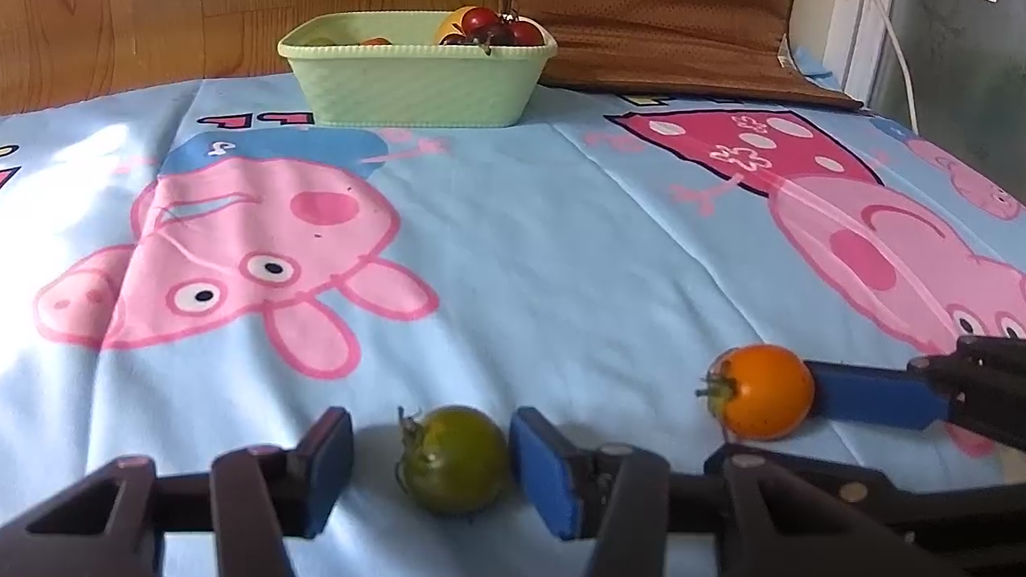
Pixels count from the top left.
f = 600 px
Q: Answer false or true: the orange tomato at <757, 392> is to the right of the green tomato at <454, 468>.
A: true
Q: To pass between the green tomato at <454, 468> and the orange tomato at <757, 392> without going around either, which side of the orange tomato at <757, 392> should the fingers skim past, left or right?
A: left
